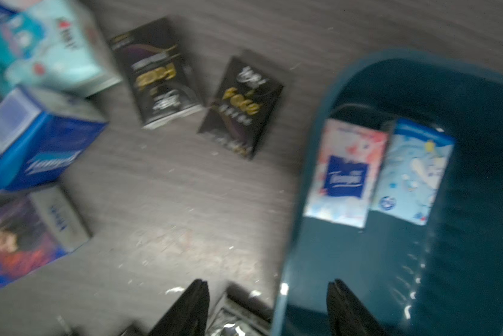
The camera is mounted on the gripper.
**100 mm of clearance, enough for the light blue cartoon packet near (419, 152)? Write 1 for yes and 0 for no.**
1

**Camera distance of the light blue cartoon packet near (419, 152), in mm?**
around 156 mm

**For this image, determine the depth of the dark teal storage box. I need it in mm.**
around 183 mm

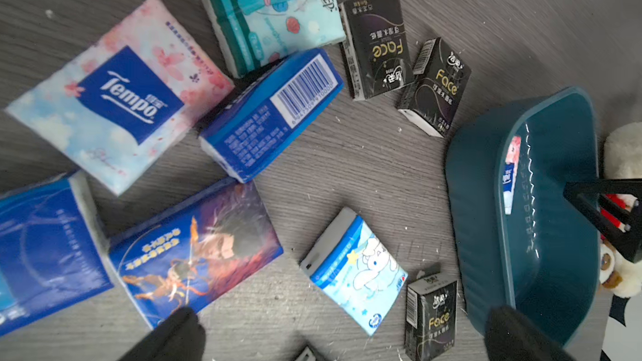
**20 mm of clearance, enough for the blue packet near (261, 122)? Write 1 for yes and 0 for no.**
0

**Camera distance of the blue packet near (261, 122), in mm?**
around 148 mm

